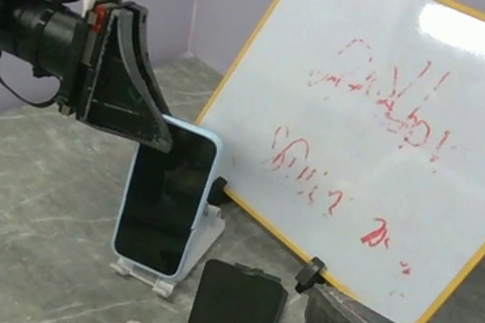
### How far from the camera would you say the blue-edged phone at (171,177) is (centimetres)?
51.6 centimetres

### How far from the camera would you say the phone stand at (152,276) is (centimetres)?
58.1 centimetres

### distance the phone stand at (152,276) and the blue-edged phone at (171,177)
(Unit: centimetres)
11.7 centimetres

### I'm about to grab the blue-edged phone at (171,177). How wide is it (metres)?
0.076 metres

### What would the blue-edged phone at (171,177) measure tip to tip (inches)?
5.6 inches

